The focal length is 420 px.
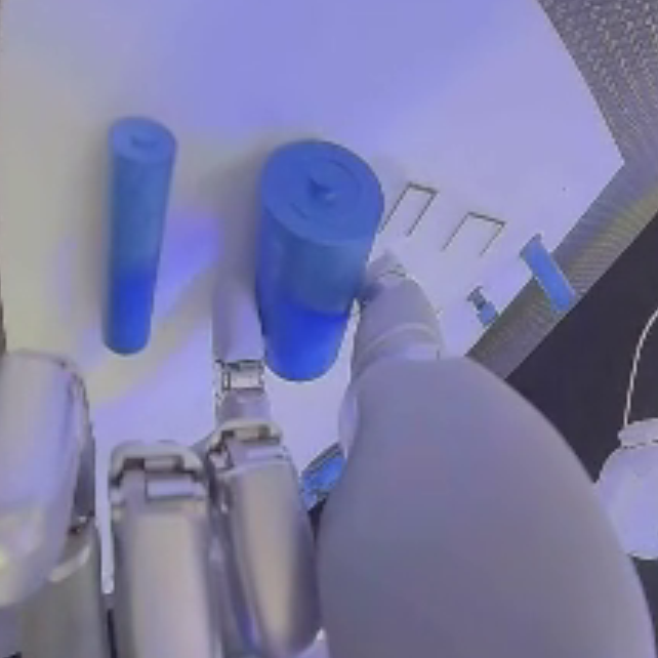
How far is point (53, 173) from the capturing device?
78mm

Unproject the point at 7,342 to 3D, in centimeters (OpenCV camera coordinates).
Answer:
(-9.0, 0.1, 9.7)

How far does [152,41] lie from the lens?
2.89 inches

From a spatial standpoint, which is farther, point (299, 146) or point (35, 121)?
point (299, 146)

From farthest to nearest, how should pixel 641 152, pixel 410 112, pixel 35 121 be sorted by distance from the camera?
pixel 641 152, pixel 410 112, pixel 35 121

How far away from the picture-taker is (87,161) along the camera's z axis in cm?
8.1

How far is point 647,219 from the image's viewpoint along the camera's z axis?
1.784 ft

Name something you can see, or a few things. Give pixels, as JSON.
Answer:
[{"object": "fat blue peg", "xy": [315, 253]}]

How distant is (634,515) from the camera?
29.6 cm

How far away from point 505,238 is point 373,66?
0.528 feet

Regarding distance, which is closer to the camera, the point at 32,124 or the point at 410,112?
the point at 32,124

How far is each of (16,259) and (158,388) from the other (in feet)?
0.247

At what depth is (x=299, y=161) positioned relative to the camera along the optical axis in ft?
0.350

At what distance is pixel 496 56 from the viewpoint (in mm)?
130

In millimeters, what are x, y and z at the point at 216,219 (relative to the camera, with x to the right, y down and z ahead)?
(-32, -25, 115)

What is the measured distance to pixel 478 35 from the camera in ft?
0.391

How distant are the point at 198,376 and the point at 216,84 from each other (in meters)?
0.098

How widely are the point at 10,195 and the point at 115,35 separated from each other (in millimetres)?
35
